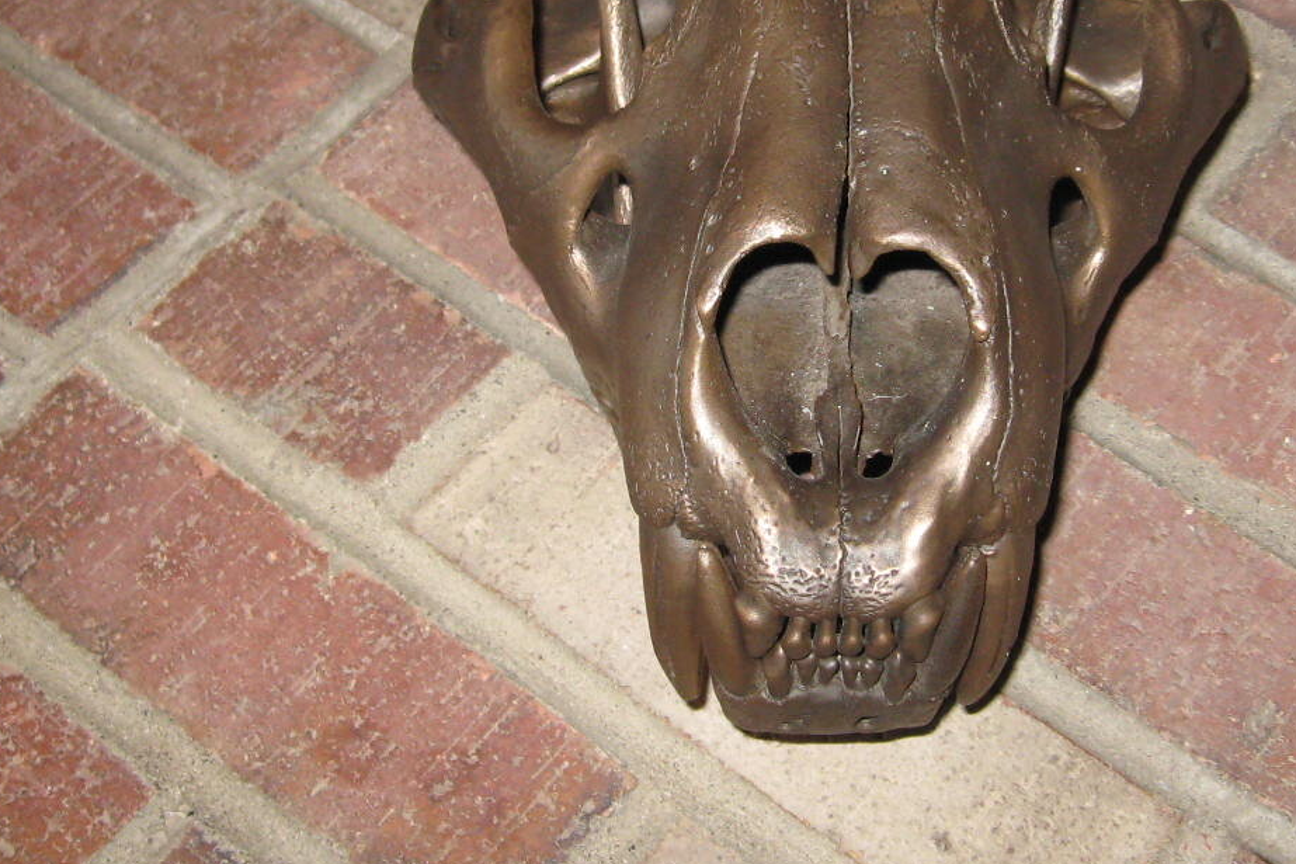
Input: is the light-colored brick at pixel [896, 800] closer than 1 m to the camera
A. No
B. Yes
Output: B.
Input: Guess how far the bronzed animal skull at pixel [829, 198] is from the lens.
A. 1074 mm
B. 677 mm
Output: B.
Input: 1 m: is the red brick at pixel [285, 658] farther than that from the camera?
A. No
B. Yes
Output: A.
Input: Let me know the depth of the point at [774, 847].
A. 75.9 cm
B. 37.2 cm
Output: A.
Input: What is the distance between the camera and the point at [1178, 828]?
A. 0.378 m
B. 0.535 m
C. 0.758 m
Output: C.
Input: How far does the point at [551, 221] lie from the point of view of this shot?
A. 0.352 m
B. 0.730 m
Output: B.
